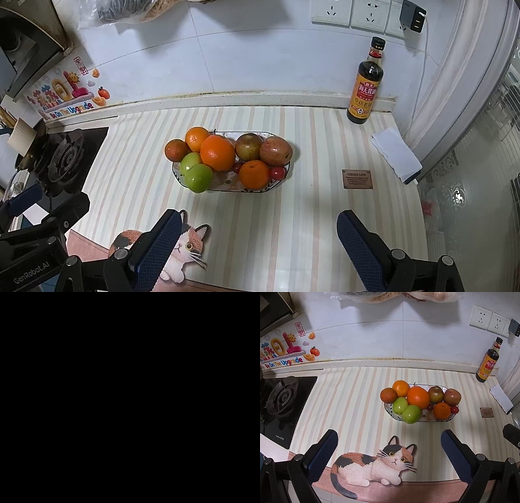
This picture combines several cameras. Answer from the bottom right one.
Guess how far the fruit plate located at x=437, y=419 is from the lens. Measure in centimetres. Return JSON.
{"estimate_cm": 40.0}
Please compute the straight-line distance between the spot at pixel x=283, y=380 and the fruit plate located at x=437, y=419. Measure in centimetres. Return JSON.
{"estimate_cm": 80.2}
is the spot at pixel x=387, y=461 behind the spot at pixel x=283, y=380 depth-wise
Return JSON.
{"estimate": false}
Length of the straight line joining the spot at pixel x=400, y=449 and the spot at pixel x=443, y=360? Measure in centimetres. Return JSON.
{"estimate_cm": 42.4}
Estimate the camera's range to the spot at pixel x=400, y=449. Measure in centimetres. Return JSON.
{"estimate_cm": 37.3}
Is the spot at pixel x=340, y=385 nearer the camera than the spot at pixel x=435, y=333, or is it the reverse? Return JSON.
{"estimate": "spot at pixel x=435, y=333"}
